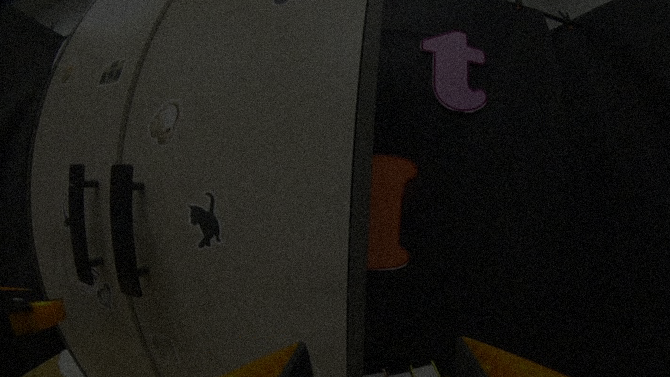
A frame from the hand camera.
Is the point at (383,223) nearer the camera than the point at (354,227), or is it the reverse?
I'd say the point at (354,227).

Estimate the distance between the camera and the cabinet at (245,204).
Close to 26.7 cm.

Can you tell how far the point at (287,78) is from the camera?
Depth: 26.7 cm.

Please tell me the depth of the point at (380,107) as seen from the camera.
The point at (380,107) sits about 84.0 cm away.

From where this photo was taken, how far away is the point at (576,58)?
Maybe 74.8 cm.

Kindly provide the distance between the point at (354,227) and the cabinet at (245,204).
Approximately 10.2 cm.

